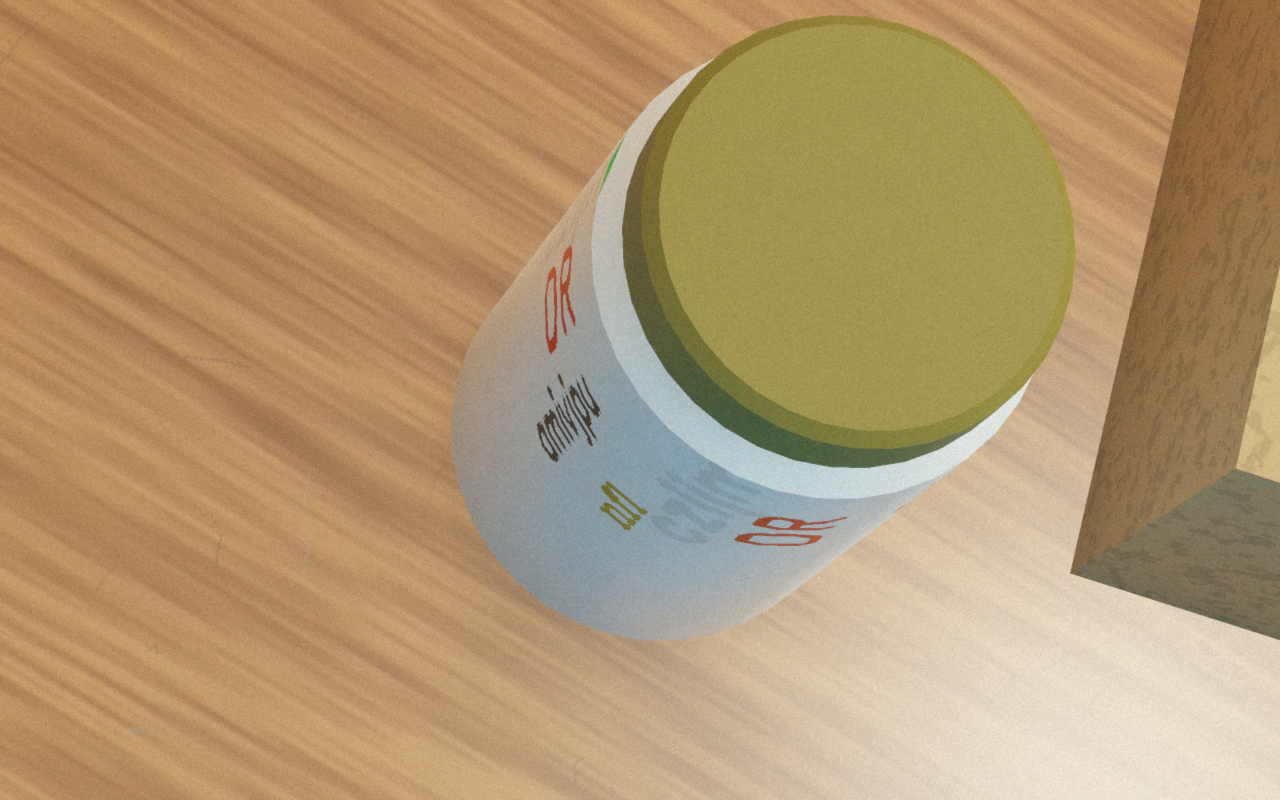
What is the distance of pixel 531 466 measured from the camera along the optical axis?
2.073 feet

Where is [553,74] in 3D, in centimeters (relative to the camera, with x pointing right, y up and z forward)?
(-1.4, 5.4, 70.0)

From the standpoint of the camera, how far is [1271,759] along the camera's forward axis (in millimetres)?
700

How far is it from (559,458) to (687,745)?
7.7 cm

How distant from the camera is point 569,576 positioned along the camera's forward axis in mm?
652

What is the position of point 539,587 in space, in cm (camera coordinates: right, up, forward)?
(-1.6, -3.0, 66.6)

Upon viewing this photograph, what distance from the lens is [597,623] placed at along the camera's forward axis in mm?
668

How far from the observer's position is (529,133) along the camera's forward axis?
2.285 feet

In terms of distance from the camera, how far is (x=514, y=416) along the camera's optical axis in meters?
0.631

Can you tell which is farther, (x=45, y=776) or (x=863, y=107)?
(x=45, y=776)

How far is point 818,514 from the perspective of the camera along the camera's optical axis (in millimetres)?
589

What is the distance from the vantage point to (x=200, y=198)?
26.78 inches

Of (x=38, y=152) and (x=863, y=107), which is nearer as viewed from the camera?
(x=863, y=107)

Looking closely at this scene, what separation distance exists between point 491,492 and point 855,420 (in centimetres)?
10.8

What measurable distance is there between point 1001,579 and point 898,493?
0.116 metres

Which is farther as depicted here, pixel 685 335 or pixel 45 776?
pixel 45 776

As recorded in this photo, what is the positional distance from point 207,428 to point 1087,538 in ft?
0.479
